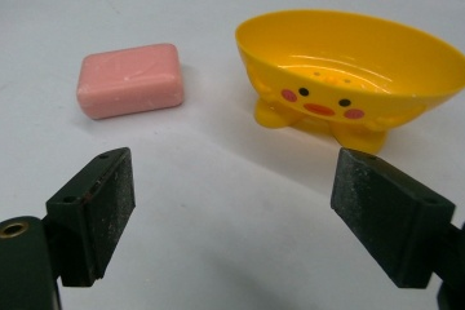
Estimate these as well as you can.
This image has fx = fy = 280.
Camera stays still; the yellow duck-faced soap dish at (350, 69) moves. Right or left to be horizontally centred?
left
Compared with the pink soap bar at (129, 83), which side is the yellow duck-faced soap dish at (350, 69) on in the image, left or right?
right
